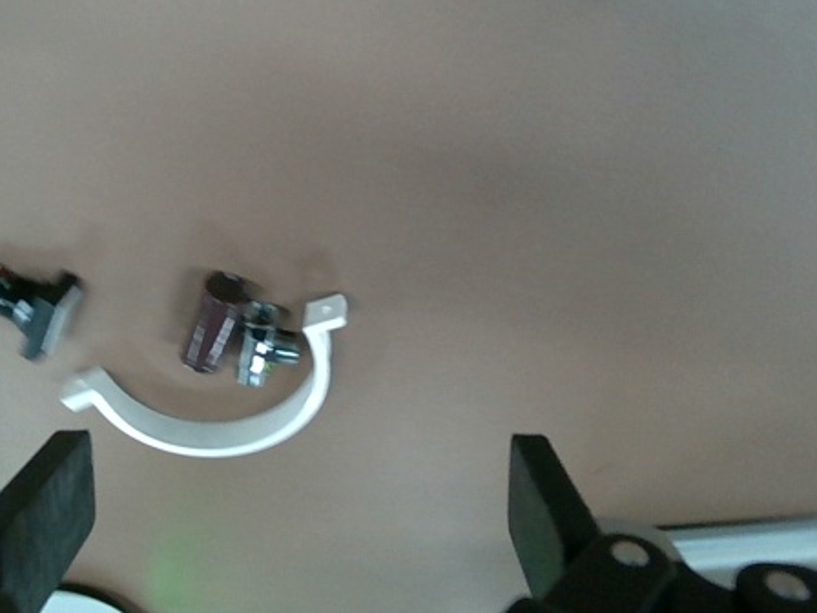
Q: Where does the white curved clip sit laterally compared with the fingertips, in mm? Just the number. Positive means right.
A: -58
Q: How far should I advance the hand so its fingertips are level with the white curved clip, in mm? Just the number.
A: 320
